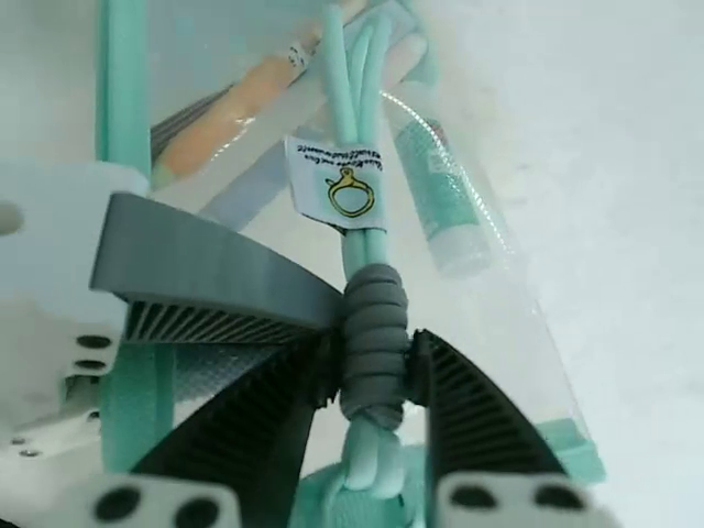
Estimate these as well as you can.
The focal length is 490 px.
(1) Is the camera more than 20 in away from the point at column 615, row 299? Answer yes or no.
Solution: no
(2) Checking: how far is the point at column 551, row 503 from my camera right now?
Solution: 7.6 cm
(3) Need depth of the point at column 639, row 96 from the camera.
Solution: 25.3 cm
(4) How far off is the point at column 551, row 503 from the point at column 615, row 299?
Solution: 23.6 cm
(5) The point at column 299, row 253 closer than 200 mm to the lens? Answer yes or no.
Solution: no
